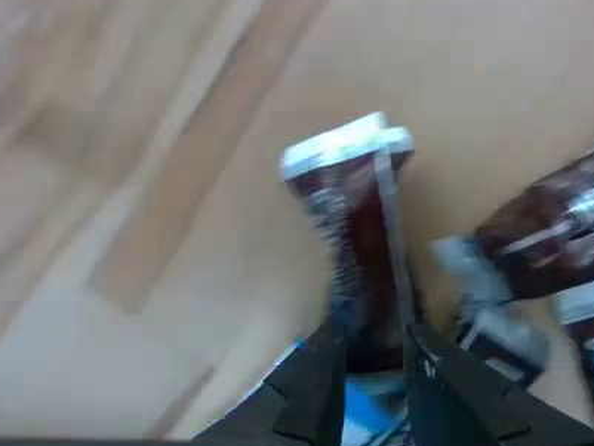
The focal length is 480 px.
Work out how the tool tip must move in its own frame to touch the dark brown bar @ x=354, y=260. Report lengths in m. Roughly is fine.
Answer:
0.01 m to the left, 0.02 m up and 0.00 m forward
